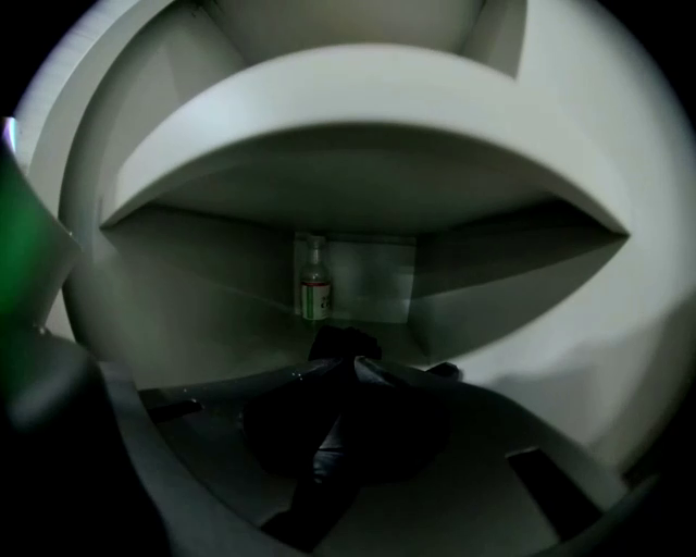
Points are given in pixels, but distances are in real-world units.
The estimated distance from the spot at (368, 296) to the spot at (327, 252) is 0.137 meters.
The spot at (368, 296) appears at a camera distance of 0.379 meters.
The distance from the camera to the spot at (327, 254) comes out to 0.368 meters.
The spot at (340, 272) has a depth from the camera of 0.374 meters.
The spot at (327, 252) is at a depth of 0.367 meters.
